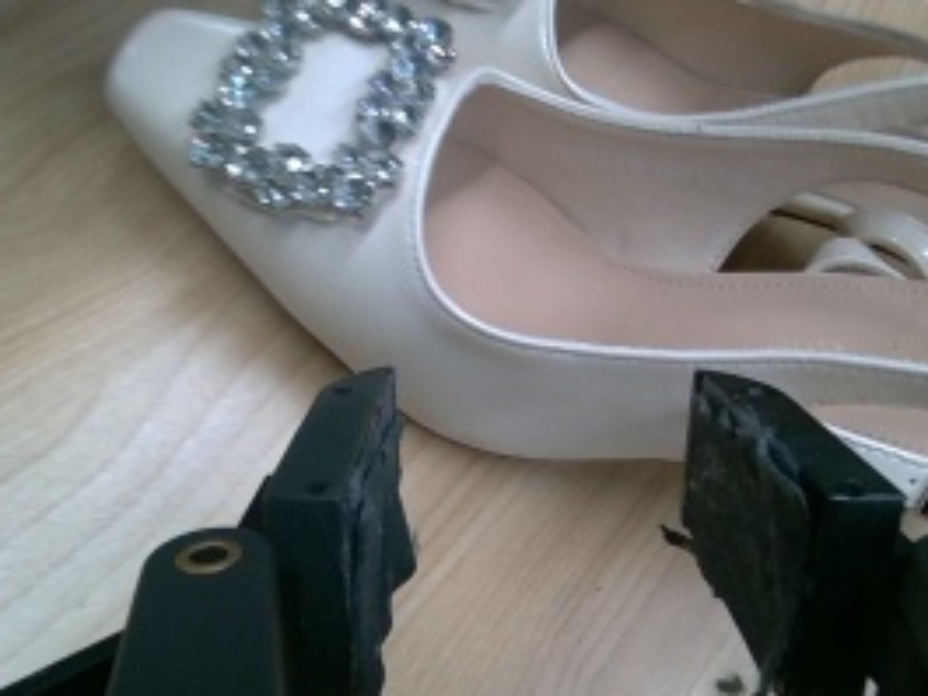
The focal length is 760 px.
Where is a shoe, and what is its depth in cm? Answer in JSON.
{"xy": [534, 281], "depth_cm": 18.7}
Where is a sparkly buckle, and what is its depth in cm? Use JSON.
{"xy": [292, 183], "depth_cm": 14.5}
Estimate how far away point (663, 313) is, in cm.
18.4
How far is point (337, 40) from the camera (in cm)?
15.8
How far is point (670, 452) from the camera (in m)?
0.16
